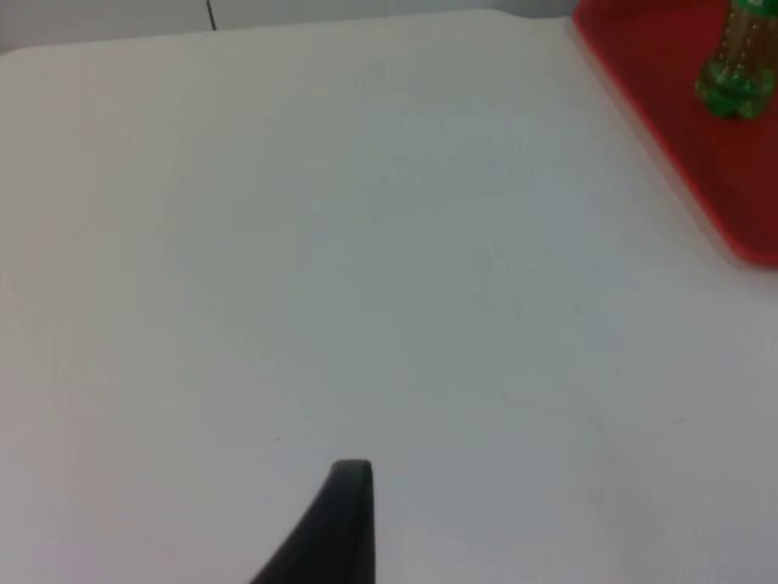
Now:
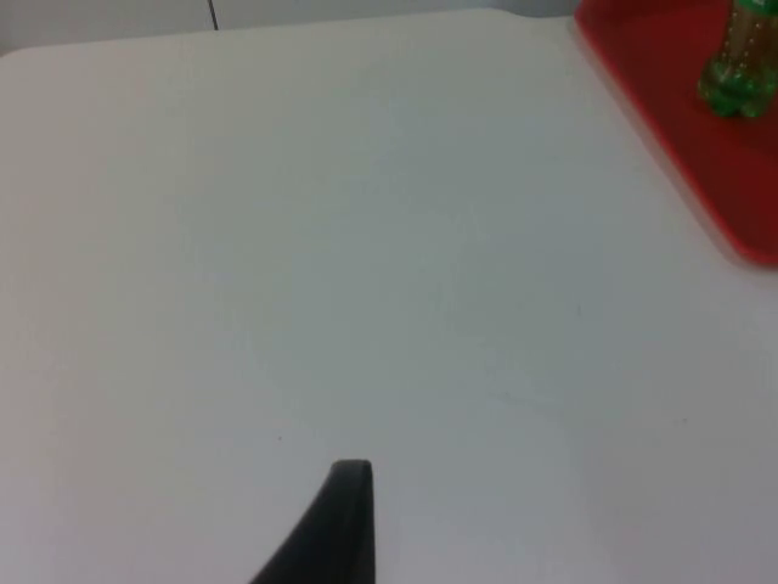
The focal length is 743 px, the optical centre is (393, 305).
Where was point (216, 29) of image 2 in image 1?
[214, 29]
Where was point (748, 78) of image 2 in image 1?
[745, 78]
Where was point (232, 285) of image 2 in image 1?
[231, 285]
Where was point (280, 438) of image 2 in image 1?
[279, 439]
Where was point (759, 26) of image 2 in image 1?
[756, 26]
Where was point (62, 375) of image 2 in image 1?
[61, 376]
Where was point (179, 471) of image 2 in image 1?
[178, 472]
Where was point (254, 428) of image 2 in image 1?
[254, 429]
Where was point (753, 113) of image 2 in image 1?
[750, 114]
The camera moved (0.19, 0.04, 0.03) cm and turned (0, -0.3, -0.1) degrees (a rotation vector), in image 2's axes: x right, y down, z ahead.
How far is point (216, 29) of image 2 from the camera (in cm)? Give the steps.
In image 1: (214, 29)
Lens distortion: small
With the camera's turn undone = (214, 29) rotated by (0, 0.3, 0.1) degrees = (219, 29)
Shift in x = 219 - 216 = 3 px, too small to triangulate
Estimated depth ~ 70.7 cm
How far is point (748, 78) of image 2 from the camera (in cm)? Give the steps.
In image 1: (745, 78)
Lens distortion: small
With the camera's turn undone = (745, 78) rotated by (0, 0.3, 0.1) degrees = (750, 78)
Shift in x = 750 - 748 = 2 px, too small to triangulate
Estimated depth ~ 58.4 cm
